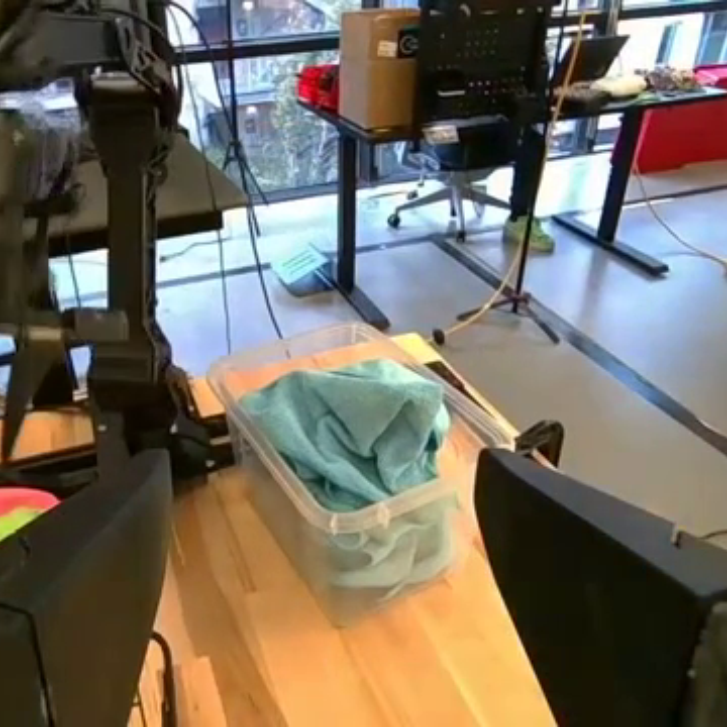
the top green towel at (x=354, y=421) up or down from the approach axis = down
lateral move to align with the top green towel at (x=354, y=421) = 5.6 cm to the right
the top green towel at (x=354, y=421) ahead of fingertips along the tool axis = 38.6 cm
